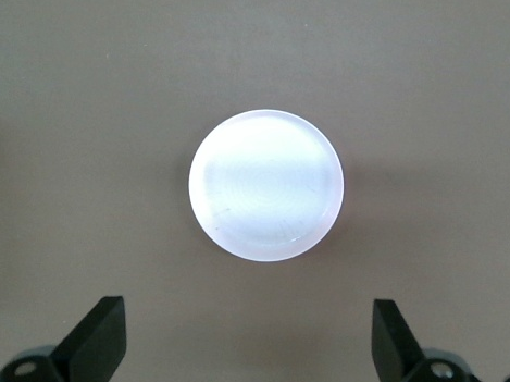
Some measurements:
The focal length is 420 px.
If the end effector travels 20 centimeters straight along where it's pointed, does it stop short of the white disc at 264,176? Yes
